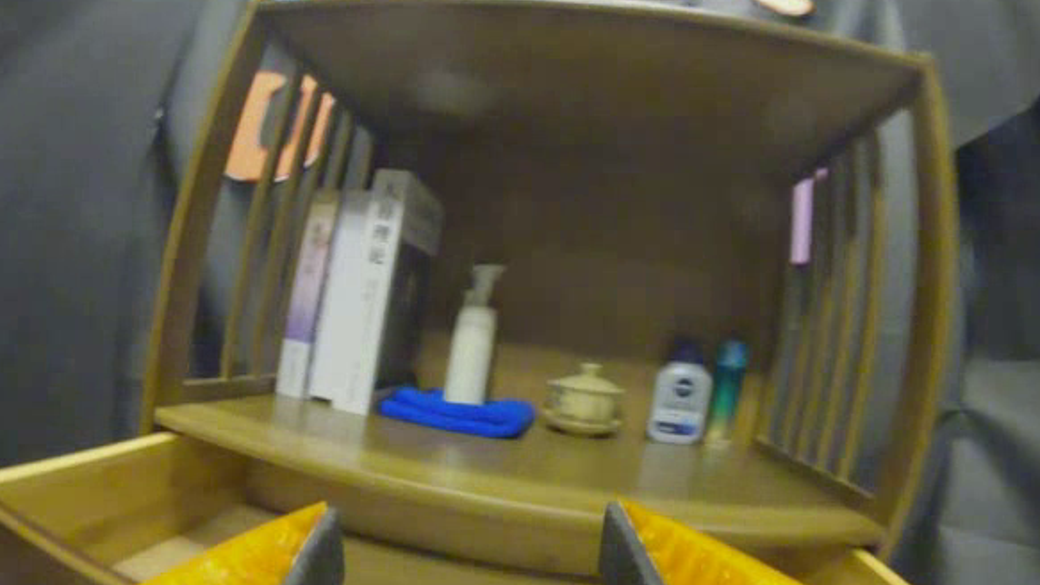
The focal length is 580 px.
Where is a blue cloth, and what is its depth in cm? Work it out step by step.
Position in the image: (455, 412)
Opposite edges: (379, 403), (533, 423)
Size in pixels = sqrt((533 - 379)**2 + (423 - 403)**2) = 155 px
Physical size ~ 14.9 cm
Depth = focal length * physical size / size in pixels = 580 * 14.9 / 155 = 55.8 cm
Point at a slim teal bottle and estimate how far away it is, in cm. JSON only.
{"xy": [726, 384], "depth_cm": 60.6}
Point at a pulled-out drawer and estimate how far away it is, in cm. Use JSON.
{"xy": [82, 487], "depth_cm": 27.6}
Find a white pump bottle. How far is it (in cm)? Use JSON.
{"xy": [471, 339], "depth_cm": 64.1}
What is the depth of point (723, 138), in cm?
55.1
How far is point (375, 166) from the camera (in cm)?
73.1
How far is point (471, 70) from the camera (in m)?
0.51
